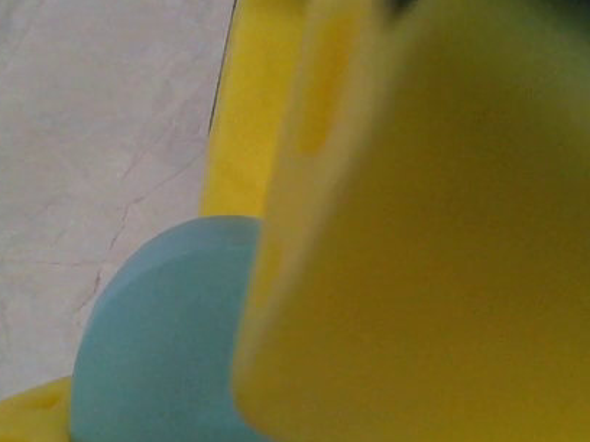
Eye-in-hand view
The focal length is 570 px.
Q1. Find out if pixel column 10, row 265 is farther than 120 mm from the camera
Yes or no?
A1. Yes

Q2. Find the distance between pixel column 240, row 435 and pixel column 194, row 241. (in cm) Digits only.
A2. 2.3

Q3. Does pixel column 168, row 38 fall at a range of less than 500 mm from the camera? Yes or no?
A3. Yes

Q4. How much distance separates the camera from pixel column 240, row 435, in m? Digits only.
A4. 0.065

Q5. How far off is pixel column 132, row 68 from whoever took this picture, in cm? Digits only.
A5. 33.9

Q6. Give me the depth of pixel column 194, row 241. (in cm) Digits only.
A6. 6.9

